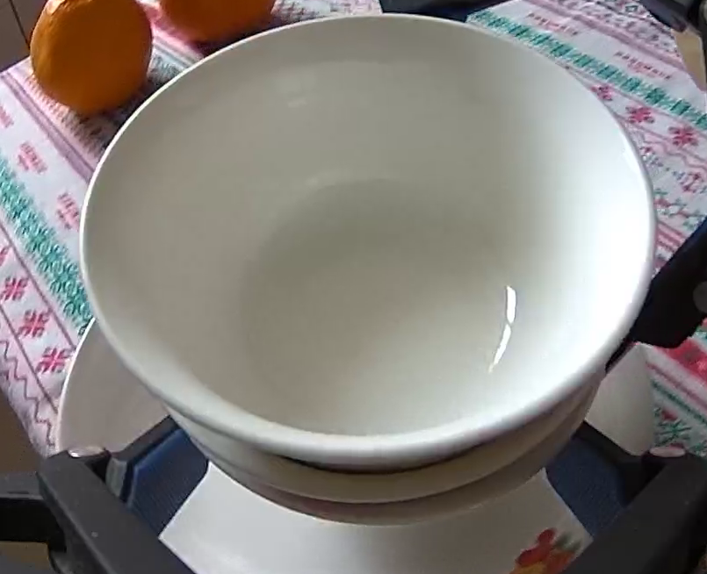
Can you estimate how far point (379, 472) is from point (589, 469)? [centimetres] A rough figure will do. 4
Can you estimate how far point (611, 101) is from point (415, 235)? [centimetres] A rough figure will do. 24
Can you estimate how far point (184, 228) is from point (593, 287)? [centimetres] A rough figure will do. 9
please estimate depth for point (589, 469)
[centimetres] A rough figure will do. 12
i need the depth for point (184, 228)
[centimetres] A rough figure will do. 14
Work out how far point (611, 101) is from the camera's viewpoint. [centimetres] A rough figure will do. 34
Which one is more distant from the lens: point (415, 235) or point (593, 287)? point (415, 235)
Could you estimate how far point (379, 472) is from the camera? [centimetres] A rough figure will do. 10
